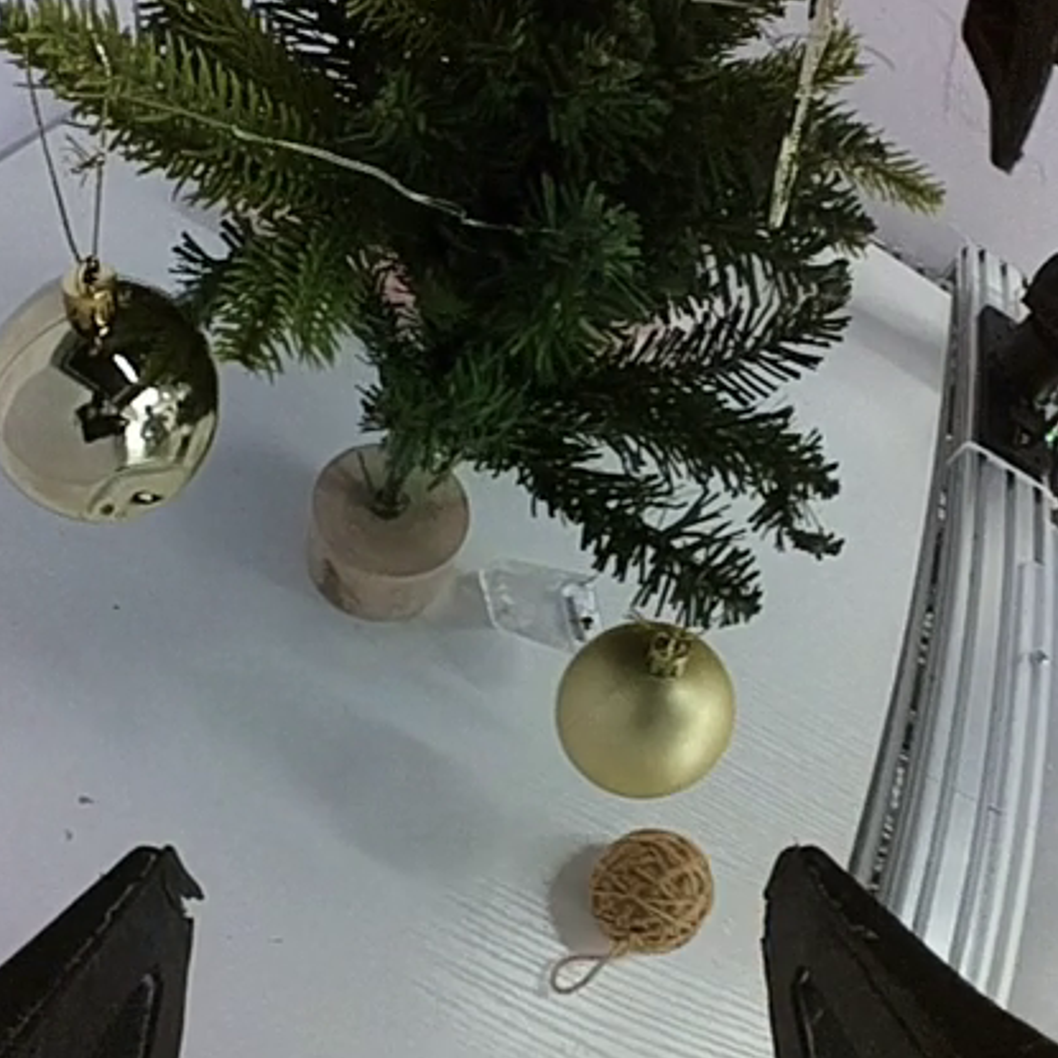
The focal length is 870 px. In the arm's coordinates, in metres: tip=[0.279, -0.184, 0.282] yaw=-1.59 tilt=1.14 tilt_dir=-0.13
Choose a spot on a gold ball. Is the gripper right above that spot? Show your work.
Gold ball: at (103, 416)
Spot straight below the gripper: (331, 999)
Offset right in the image ≈ -0.074 m
Offset up in the image ≈ 0.099 m
Image right, in the arm's axes = (cos(yaw), sin(yaw)) = (cos(-1.59), sin(-1.59)) = (-0.019, -1.000)
Image up, in the arm's axes = (-sin(yaw), cos(yaw)) = (1.000, -0.019)
Move = offset right * image right + offset up * image up = -0.074 * (-0.019, -1.000) + 0.099 * (1.000, -0.019) = (0.100, 0.072) m
Target = tip + move = (0.279, -0.184) + (0.100, 0.072) = (0.379, -0.112) m
Length of the move = sqrt(0.100^2 + 0.072^2) = 0.123 m
Lined up (within 0.02 m)? 0.123 >= 0.02, so no
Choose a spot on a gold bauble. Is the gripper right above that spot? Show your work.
Gold bauble: at (646, 694)
Spot straight below the gripper: (331, 999)
Offset right in the image ≈ 0.077 m
Offset up in the image ≈ 0.085 m
Image right, in the arm's axes = (cos(yaw), sin(yaw)) = (cos(-1.59), sin(-1.59)) = (-0.019, -1.000)
Image up, in the arm's axes = (-sin(yaw), cos(yaw)) = (1.000, -0.019)
Move = offset right * image right + offset up * image up = 0.077 * (-0.019, -1.000) + 0.085 * (1.000, -0.019) = (0.084, -0.079) m
Target = tip + move = (0.279, -0.184) + (0.084, -0.079) = (0.363, -0.263) m
Length of the move = sqrt(0.084^2 + (-0.079)^2) = 0.115 m
Lined up (within 0.02 m)? 0.115 >= 0.02, so no
